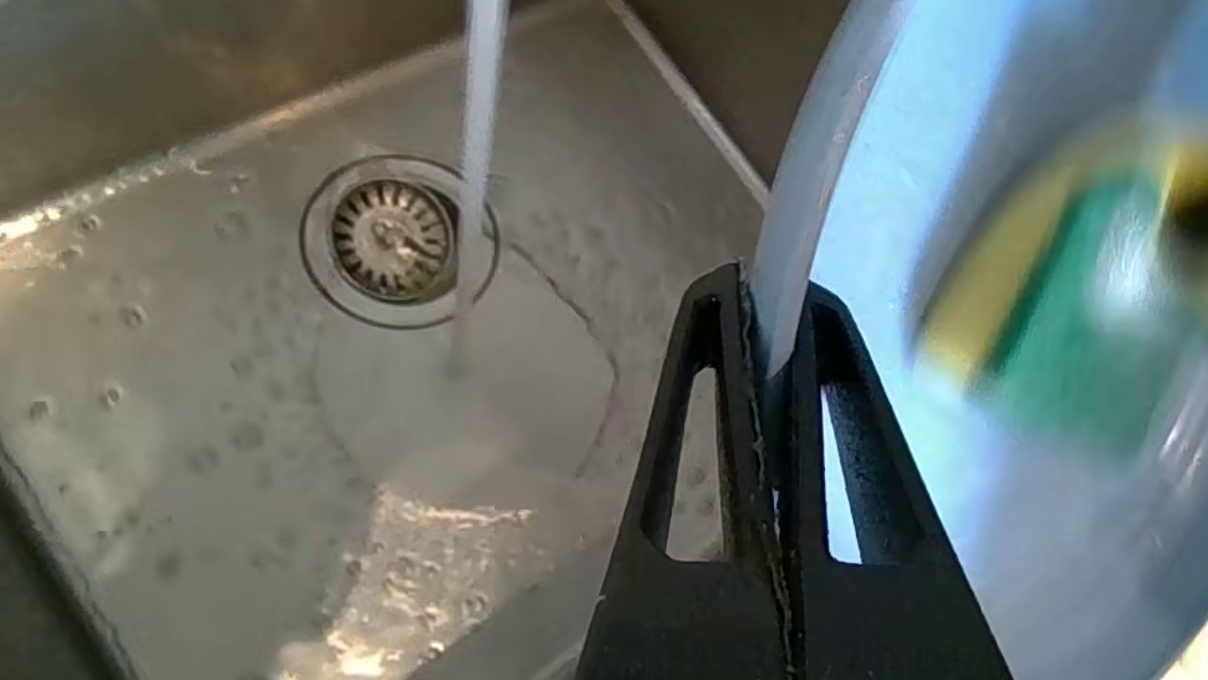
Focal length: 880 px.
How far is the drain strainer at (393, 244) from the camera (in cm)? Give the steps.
Real size ≈ 8.3 cm
Edge pixels: (393, 179), (393, 303)
Size in the image = 303 - 179 = 124 px
Distance = focal length * real size / size in the image = 880 * 8.3 / 124 = 58.9 cm
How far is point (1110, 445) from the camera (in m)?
0.205
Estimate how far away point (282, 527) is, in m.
0.487
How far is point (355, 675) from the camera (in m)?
0.474
